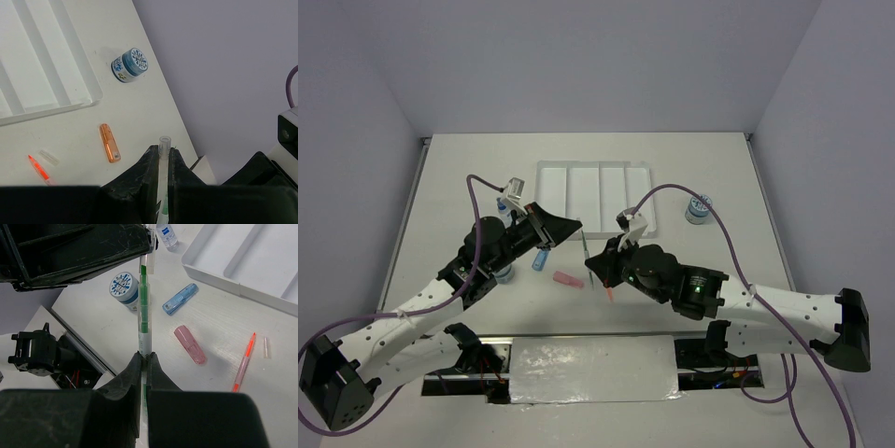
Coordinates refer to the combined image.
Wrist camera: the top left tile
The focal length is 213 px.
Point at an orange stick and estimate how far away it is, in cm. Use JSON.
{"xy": [109, 142], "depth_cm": 44.2}
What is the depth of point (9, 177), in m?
0.288
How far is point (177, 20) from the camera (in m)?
0.731
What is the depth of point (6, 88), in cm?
31.5
